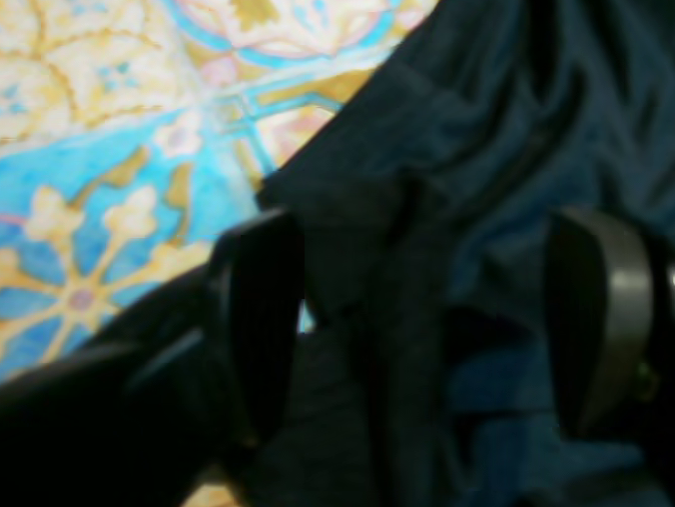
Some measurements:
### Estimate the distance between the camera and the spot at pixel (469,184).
Roughly 16.3 centimeters

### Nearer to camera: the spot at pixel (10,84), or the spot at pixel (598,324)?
The spot at pixel (598,324)

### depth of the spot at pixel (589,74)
Roughly 19.3 centimeters

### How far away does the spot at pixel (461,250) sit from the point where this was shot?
Roughly 15.2 centimeters

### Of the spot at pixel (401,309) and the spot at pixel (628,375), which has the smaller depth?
The spot at pixel (628,375)

